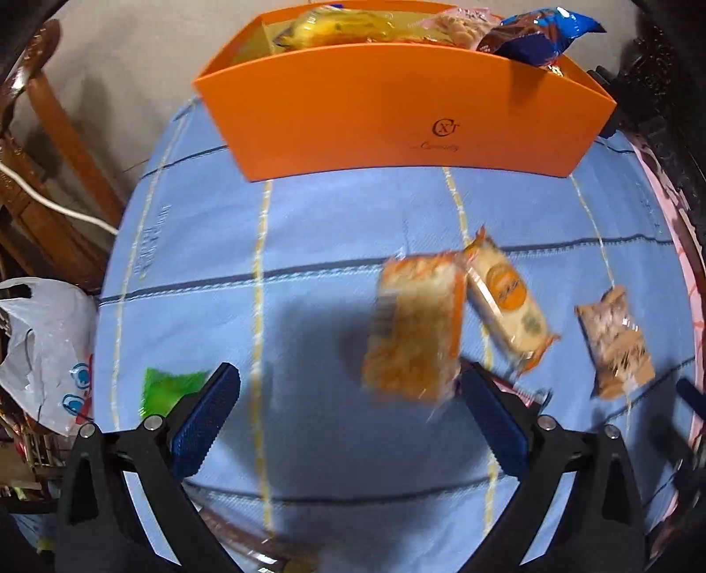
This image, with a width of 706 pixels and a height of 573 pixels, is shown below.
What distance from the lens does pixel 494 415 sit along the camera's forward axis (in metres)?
0.075

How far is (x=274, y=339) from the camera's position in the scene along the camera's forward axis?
176 millimetres

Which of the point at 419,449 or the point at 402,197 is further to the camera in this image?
the point at 402,197

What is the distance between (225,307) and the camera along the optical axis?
0.185 m

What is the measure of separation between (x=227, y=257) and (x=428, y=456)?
0.668ft

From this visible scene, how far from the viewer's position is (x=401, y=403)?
15.7 cm

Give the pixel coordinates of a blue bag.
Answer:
[538,35]

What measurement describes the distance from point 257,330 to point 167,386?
77 millimetres

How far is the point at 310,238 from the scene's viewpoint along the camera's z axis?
19.7 centimetres

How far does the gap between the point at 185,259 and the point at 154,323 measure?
2.42 inches

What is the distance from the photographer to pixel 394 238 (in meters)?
0.192

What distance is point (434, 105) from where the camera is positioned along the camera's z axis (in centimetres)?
14.7

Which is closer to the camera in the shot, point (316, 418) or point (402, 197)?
point (316, 418)

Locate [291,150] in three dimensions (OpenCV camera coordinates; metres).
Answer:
(-0.046, -0.109, 0.188)

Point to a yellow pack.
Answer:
(339, 29)

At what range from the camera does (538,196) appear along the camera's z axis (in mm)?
197

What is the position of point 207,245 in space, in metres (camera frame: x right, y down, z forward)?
(-0.119, -0.038, 0.203)

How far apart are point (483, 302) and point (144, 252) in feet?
0.962
